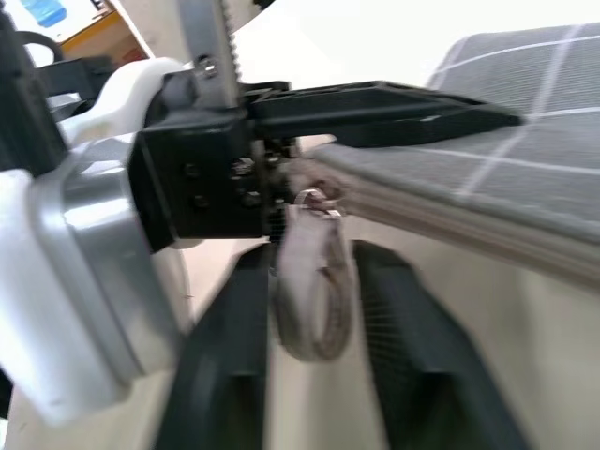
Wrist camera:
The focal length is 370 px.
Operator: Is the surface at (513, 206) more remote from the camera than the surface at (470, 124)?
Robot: no
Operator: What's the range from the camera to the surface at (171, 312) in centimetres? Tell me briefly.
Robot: Somewhere near 8.6 cm.
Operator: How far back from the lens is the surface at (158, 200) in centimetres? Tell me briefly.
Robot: That's 9.8 cm.
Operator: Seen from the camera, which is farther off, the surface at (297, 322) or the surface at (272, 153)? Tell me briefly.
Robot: The surface at (272, 153) is further away.
